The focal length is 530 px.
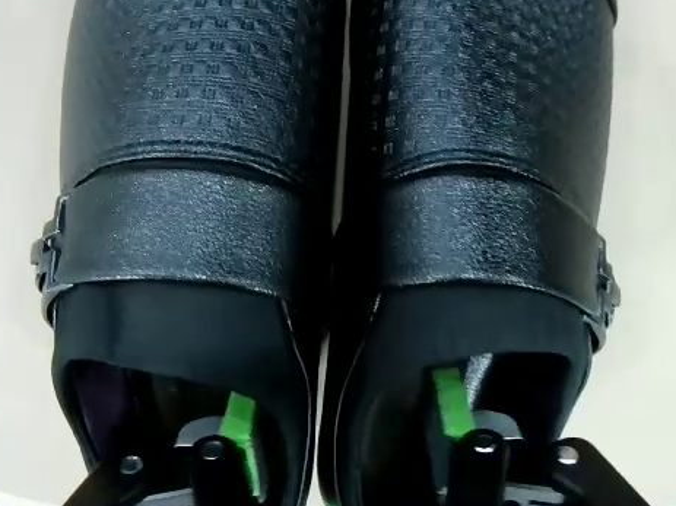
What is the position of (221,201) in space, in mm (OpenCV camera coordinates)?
(-22, -10, 99)

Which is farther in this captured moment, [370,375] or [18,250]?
[18,250]

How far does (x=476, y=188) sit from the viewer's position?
106 millimetres

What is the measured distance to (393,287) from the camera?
10.5 cm

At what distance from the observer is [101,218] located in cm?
9.9

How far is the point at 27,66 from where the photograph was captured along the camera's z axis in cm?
16.6

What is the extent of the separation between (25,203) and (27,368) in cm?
8.2

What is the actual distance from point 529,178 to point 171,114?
8.0 centimetres

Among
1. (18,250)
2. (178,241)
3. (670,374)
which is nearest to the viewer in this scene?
(178,241)

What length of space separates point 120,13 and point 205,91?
0.108 ft

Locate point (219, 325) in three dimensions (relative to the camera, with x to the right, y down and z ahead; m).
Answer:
(-0.022, 0.014, 0.096)

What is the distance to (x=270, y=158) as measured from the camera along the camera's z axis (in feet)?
0.362

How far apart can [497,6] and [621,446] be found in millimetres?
244

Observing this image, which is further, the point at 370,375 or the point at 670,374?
the point at 670,374

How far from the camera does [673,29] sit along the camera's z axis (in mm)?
167

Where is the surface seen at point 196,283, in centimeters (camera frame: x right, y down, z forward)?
(-2.6, 0.6, 9.6)

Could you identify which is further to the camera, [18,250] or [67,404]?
[18,250]

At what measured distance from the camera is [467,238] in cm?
10.2

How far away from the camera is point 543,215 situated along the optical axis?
0.106 m

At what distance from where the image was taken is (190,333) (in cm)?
9.4

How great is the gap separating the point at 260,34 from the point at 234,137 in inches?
1.00

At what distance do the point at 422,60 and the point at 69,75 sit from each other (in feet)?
0.299

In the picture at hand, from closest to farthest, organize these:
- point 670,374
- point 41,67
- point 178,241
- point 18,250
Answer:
point 178,241 < point 41,67 < point 18,250 < point 670,374
